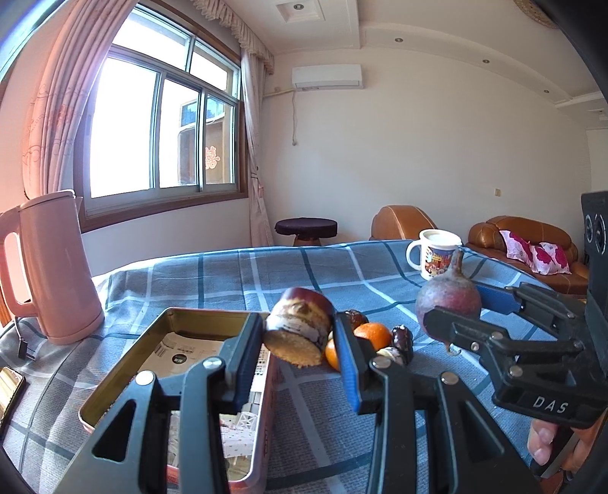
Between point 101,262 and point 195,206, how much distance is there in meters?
0.887

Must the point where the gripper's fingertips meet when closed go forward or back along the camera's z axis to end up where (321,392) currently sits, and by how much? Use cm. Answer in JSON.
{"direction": "forward", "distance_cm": 7.0}

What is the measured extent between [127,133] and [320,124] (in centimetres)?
196.9

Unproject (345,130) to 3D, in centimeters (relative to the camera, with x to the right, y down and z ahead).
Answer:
(52.7, -141.3, 221.7)

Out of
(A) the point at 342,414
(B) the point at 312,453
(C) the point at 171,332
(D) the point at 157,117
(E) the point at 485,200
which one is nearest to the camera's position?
(B) the point at 312,453

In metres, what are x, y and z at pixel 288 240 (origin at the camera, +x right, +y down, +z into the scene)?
(-0.098, -0.222, 2.610)

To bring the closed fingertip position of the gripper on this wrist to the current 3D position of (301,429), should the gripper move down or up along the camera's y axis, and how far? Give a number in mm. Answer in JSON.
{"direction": "down", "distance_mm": 108}

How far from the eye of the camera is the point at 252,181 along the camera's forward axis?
2.357 m

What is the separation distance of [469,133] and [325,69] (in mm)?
1798

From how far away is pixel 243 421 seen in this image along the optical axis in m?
0.165

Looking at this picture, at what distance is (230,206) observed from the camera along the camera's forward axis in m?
2.076

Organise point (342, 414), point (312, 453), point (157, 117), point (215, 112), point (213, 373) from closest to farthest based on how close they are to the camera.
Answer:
point (213, 373)
point (312, 453)
point (342, 414)
point (157, 117)
point (215, 112)

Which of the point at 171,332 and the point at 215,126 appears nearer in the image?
the point at 171,332

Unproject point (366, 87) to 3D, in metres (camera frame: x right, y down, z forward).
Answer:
(0.779, -1.930, 1.987)

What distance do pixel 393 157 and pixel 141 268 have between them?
2499 millimetres

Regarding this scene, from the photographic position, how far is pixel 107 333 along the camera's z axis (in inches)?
10.06

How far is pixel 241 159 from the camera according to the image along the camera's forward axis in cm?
220.4

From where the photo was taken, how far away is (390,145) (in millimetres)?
2142

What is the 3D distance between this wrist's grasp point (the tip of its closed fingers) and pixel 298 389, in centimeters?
11.9

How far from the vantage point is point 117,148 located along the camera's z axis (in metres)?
0.909

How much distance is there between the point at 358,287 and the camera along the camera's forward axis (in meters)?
0.435

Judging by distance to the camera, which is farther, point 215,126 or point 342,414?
point 215,126

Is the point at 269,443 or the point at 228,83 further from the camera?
the point at 228,83

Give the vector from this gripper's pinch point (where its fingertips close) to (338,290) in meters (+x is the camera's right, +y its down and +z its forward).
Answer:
(0.076, 0.021, 0.293)

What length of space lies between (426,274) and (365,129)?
2279 mm

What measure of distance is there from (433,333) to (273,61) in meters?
3.168

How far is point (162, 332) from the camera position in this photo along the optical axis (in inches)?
9.81
